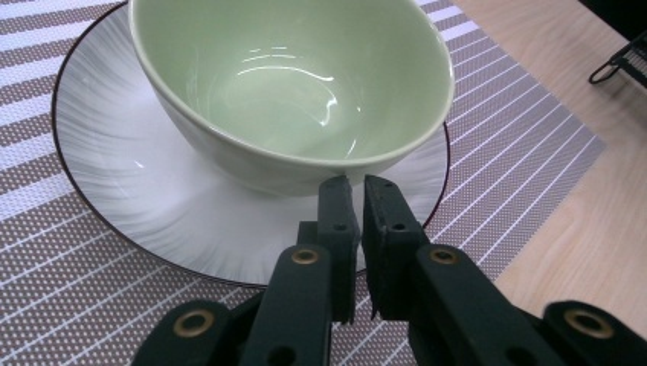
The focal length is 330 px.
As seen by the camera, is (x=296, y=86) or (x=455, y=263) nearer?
(x=455, y=263)

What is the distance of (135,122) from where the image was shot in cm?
15.6

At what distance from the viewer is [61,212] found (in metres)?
0.137

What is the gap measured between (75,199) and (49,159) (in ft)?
0.078

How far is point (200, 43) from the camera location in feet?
0.481

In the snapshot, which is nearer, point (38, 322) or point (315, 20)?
point (38, 322)

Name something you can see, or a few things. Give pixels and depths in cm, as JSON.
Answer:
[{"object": "white plate", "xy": [153, 221], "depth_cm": 12.9}, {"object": "green bowl", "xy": [290, 84], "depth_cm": 18.2}]

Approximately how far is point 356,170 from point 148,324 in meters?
0.104

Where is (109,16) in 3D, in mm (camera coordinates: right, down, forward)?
(-101, -79, 154)

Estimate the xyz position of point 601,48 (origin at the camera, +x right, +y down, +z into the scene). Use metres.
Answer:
(0.310, -0.151, 0.367)

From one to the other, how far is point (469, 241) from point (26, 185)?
21.7cm

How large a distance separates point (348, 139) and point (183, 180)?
0.084 meters

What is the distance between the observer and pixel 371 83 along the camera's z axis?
0.570 feet

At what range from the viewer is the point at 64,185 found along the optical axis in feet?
0.468

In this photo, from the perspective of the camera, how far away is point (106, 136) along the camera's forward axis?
0.142 meters

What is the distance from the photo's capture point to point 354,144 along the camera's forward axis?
0.561ft

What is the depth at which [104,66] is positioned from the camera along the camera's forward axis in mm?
151

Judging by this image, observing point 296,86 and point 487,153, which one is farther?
point 487,153
